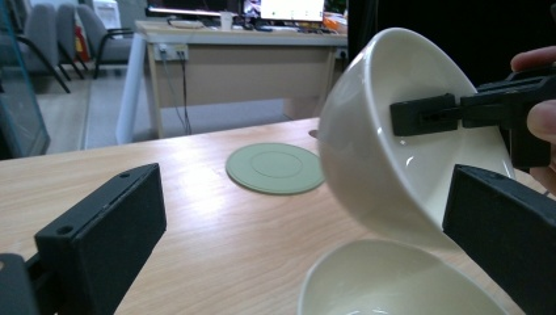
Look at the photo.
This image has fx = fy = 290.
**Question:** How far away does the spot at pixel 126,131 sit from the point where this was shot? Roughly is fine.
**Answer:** It's roughly 163 cm from the lens.

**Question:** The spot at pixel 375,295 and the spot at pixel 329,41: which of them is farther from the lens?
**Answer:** The spot at pixel 329,41.

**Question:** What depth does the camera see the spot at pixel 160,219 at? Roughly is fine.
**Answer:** Estimated at 9 cm.

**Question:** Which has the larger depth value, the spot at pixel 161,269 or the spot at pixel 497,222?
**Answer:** Probably the spot at pixel 161,269.

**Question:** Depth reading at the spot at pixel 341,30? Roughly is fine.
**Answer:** Estimated at 198 cm.

